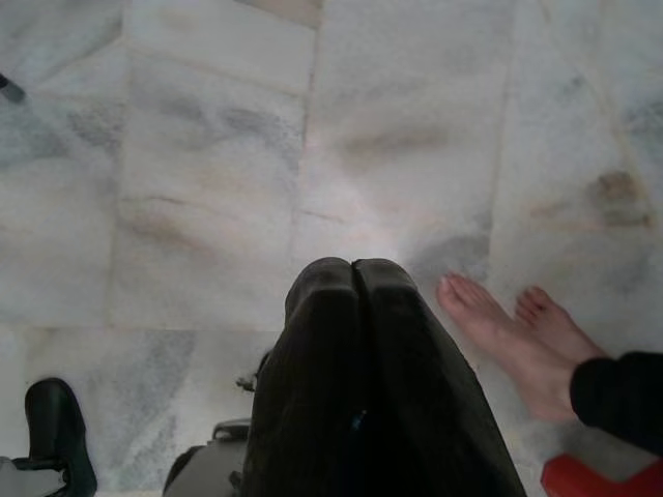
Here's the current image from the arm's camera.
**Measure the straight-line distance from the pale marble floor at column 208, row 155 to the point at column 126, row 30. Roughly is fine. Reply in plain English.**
The straight-line distance between the pale marble floor at column 208, row 155 and the point at column 126, row 30 is 24cm.

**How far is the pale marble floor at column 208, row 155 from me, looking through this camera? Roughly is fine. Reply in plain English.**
The pale marble floor at column 208, row 155 is at a depth of 66cm.

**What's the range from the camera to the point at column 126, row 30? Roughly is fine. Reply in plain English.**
The estimated depth of the point at column 126, row 30 from the camera is 66cm.

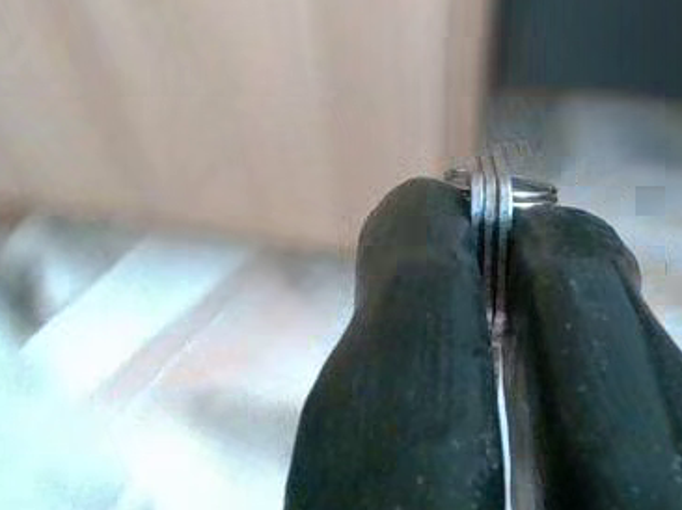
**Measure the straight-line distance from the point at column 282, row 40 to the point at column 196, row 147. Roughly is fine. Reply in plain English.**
The straight-line distance between the point at column 282, row 40 and the point at column 196, row 147 is 19cm.

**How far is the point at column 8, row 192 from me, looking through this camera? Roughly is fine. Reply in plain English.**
The point at column 8, row 192 is at a depth of 87cm.

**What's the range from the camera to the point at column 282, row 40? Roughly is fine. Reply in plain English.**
The estimated depth of the point at column 282, row 40 from the camera is 59cm.

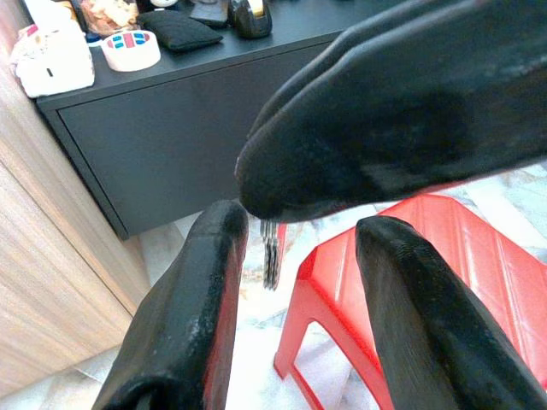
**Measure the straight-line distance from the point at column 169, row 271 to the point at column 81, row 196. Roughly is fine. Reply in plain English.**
The straight-line distance between the point at column 169, row 271 and the point at column 81, row 196 is 62cm.

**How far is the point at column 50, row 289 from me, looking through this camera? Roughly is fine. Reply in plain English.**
The point at column 50, row 289 is at a depth of 54cm.

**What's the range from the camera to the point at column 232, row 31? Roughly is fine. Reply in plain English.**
The estimated depth of the point at column 232, row 31 from the camera is 69cm.

